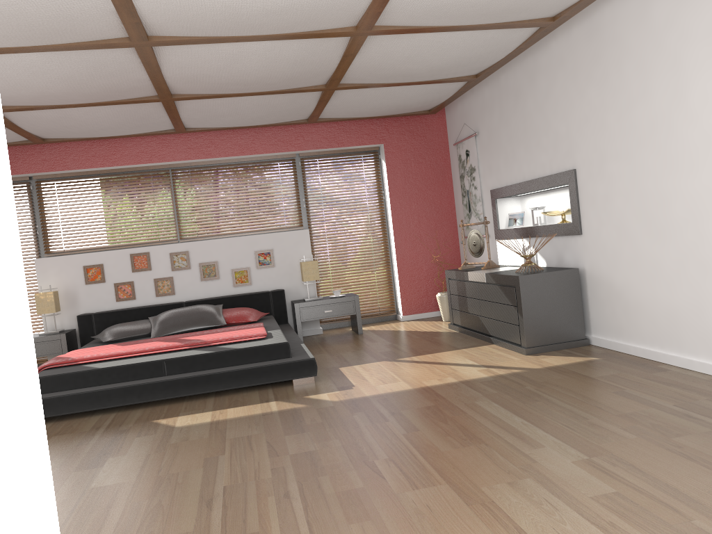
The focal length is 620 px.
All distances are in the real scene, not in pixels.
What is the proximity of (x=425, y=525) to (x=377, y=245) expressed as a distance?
17.7 feet

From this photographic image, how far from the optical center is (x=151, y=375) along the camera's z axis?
4.48 metres

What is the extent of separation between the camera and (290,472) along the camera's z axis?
2801 mm

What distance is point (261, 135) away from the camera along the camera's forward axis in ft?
22.8

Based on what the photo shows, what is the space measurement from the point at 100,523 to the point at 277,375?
2.09m

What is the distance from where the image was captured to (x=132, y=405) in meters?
4.49

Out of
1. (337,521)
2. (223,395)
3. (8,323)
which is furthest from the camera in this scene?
(223,395)

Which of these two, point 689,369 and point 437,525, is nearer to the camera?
point 437,525

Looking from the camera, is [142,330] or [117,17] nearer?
[117,17]

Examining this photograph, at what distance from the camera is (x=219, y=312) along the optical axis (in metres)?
6.18

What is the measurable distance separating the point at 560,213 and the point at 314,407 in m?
2.70

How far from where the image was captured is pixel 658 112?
12.4 ft

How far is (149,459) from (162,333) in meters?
2.79

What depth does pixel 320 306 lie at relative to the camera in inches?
259

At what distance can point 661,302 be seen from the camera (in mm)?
3971

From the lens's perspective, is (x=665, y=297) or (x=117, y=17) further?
(x=665, y=297)

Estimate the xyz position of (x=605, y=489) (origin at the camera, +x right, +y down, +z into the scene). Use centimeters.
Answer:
(92, 82, 227)

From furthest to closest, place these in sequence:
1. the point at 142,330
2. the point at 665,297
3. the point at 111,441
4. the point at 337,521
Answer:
the point at 142,330 > the point at 665,297 > the point at 111,441 > the point at 337,521

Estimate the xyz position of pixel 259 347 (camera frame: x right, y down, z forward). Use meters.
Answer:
(-0.73, 0.60, 4.63)

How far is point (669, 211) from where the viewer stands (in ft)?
12.4

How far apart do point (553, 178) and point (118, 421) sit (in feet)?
12.4

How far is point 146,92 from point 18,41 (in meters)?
1.44

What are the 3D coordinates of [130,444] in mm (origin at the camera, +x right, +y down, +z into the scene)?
(-1289, 1015, 3522)
